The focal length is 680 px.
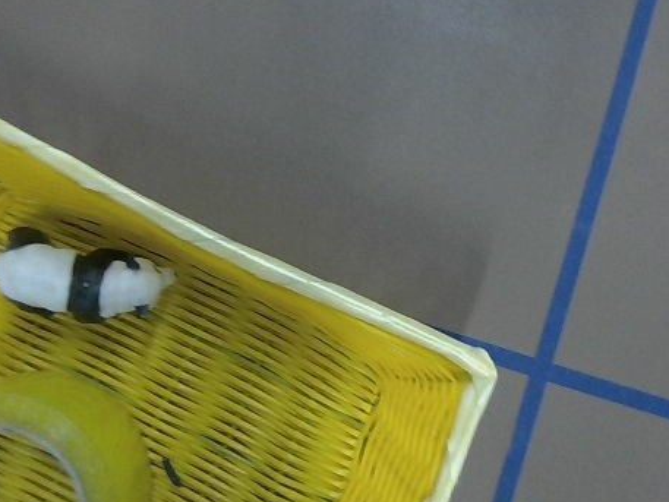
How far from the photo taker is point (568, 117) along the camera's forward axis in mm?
360

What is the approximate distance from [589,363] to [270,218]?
18.9cm

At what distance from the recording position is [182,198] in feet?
1.20

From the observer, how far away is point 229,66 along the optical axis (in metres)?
0.37

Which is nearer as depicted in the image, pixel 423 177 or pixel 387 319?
pixel 387 319

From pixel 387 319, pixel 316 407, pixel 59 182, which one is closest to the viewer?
pixel 387 319

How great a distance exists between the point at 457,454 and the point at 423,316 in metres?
0.09

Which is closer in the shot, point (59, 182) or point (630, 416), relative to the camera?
point (59, 182)

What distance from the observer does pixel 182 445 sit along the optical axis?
35.8 centimetres

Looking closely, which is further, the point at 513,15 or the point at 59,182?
the point at 513,15

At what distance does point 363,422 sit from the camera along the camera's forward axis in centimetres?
34.6

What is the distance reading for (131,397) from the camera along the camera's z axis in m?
0.36

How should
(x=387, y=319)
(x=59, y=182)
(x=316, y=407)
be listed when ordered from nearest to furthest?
(x=387, y=319)
(x=59, y=182)
(x=316, y=407)

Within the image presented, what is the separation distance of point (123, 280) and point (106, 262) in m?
0.01

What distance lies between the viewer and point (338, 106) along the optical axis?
0.36 meters

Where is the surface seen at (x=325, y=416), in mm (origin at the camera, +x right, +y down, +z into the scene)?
(-4, 85, 350)

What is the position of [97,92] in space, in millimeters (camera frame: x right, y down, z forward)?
(-127, -85, 368)

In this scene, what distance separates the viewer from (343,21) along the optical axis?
364mm

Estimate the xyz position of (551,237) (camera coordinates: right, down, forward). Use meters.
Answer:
(0.117, -0.007, 0.360)

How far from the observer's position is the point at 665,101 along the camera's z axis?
14.09 inches

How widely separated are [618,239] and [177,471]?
265mm

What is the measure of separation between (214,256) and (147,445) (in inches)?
4.88

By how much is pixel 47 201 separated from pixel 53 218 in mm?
12
